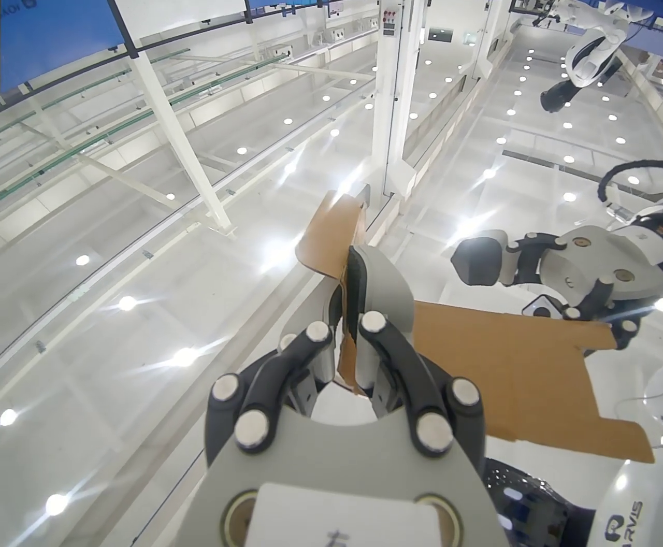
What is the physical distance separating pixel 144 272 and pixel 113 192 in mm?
1640

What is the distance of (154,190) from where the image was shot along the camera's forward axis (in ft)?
14.015

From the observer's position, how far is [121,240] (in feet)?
13.139

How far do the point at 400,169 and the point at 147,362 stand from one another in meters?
5.594

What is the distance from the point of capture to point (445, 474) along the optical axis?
4.9 centimetres

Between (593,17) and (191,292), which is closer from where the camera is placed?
(593,17)

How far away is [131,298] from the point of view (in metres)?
3.824

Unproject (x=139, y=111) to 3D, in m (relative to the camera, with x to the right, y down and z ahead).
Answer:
(-3.674, -2.604, 4.051)

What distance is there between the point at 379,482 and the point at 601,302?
0.209 meters

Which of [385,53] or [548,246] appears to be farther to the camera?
[385,53]

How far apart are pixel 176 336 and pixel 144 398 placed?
3.219 feet

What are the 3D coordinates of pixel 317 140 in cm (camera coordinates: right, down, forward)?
(-64.5, -289.5, 607.0)

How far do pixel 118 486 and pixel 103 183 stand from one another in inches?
193.22

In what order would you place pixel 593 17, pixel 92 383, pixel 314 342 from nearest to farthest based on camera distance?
pixel 314 342, pixel 593 17, pixel 92 383

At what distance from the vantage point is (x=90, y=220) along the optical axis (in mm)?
3881

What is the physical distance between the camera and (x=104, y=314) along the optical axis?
11.775ft

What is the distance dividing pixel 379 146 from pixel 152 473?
6575 millimetres

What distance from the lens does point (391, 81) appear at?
14.670 ft

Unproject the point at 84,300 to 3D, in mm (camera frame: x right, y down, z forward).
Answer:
(-4114, 683, 3502)

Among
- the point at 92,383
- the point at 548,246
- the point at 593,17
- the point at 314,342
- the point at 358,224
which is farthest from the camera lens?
the point at 92,383

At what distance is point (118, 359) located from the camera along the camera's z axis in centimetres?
343.6

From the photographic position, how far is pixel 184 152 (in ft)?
11.391
